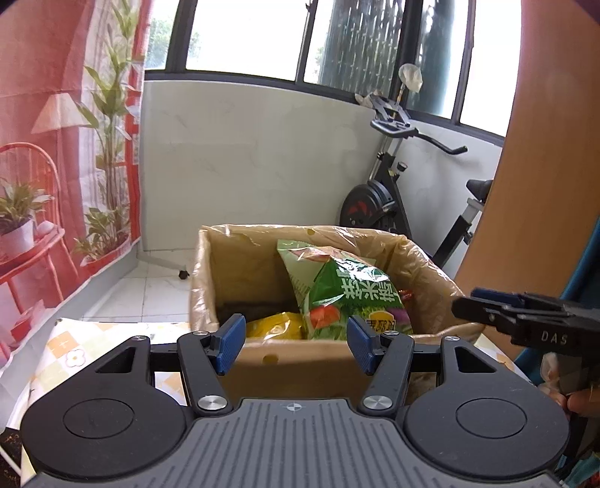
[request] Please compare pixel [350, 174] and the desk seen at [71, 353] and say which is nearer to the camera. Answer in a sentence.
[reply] The desk seen at [71, 353] sits closer.
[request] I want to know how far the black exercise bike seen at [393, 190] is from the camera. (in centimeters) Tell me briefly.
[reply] Estimated at 131 centimeters.
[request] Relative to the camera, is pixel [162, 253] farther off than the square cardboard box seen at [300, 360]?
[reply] yep
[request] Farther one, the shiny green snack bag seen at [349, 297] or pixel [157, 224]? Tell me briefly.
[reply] Looks like pixel [157, 224].
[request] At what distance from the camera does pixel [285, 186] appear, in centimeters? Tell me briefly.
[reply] Around 162 centimeters.
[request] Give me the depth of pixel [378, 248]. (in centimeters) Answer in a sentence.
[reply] It's 38 centimeters away.
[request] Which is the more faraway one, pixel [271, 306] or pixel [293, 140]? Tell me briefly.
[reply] Pixel [293, 140], I'd say.
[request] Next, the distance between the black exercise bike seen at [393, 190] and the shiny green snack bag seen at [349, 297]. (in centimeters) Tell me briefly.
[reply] Just about 120 centimeters.
